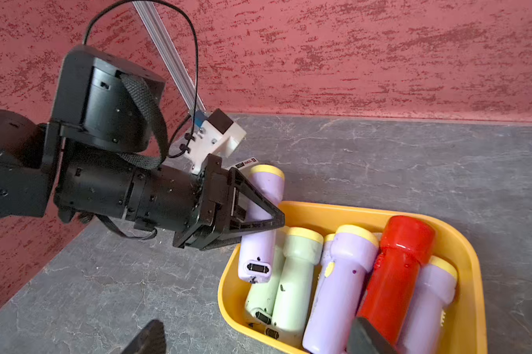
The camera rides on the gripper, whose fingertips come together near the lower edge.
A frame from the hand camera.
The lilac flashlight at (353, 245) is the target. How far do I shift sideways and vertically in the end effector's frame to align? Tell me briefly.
Move 9.9 cm to the right and 8.1 cm down.
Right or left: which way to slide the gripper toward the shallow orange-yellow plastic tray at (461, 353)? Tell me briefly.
I'm going with right.
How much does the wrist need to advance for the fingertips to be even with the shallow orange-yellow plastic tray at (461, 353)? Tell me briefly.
8.3 cm more.
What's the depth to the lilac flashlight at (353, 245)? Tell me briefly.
It's about 26.6 cm away.
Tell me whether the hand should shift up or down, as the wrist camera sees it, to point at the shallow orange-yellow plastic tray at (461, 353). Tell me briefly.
Direction: down.
